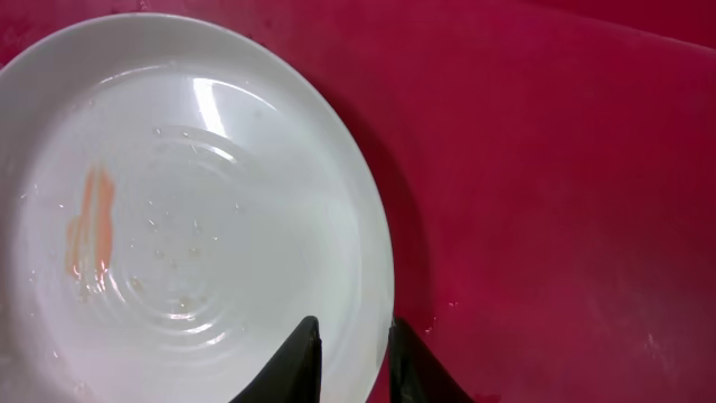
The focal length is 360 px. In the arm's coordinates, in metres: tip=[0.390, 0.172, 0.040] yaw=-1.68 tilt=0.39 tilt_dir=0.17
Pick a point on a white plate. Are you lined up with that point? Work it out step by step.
White plate: pixel (190, 168)
Spot straight below the gripper: (367, 287)
Error right in the image ≈ -0.071 m
Error up in the image ≈ 0.044 m
Image right, in the arm's axes = (cos(yaw), sin(yaw)) = (cos(-1.68), sin(-1.68)) = (-0.109, -0.994)
Image up, in the arm's axes = (-sin(yaw), cos(yaw)) = (0.994, -0.109)
Move = error right × image right + error up × image up = -0.071 × (-0.109, -0.994) + 0.044 × (0.994, -0.109) = (0.051, 0.066) m
New position = tip + move = (0.390, 0.172) + (0.051, 0.066) = (0.441, 0.238) m
Length of the move = √(0.051² + 0.066²) = 0.083 m
Lined up (within 0.02 m)? 0.083 ≥ 0.02, so no
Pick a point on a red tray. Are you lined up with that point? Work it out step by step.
Red tray: pixel (559, 168)
Spot straight below the gripper: (367, 287)
Error right in the image ≈ 0.069 m
Error up in the image ≈ 0.045 m
Image right, in the arm's axes = (cos(yaw), sin(yaw)) = (cos(-1.68), sin(-1.68)) = (-0.109, -0.994)
Image up, in the arm's axes = (-sin(yaw), cos(yaw)) = (0.994, -0.109)
Move = error right × image right + error up × image up = 0.069 × (-0.109, -0.994) + 0.045 × (0.994, -0.109) = (0.037, -0.073) m
New position = tip + move = (0.390, 0.172) + (0.037, -0.073) = (0.427, 0.099) m
Length of the move = √(0.037² + (-0.073)²) = 0.082 m
Lined up (within 0.02 m)? 0.082 ≥ 0.02, so no
